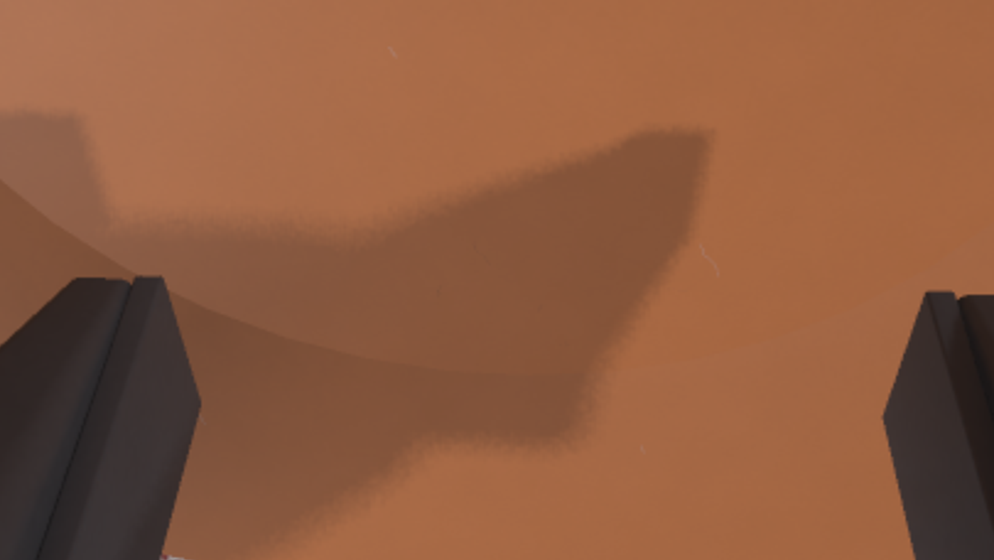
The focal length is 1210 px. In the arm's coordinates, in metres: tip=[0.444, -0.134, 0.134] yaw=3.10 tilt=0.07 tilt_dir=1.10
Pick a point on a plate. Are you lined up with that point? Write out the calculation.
Plate: pixel (541, 40)
Going straight down, the gripper lands at: (558, 56)
Gap right in the image ≈ -0.002 m
Gap up in the image ≈ 0.002 m
Image right, in the arm's axes = (cos(yaw), sin(yaw)) = (cos(3.10), sin(3.10)) = (-0.999, 0.042)
Image up, in the arm's axes = (-sin(yaw), cos(yaw)) = (-0.042, -0.999)
Move = gap right * image right + gap up * image up = -0.002 * (-0.999, 0.042) + 0.002 * (-0.042, -0.999) = (0.002, -0.002) m
New position = tip + move = (0.444, -0.134) + (0.002, -0.002) = (0.446, -0.136) m
Distance to move = sqrt(0.002^2 + (-0.002)^2) = 0.003 m
Lined up (within 0.02 m)? 0.003 < 0.02, so yes
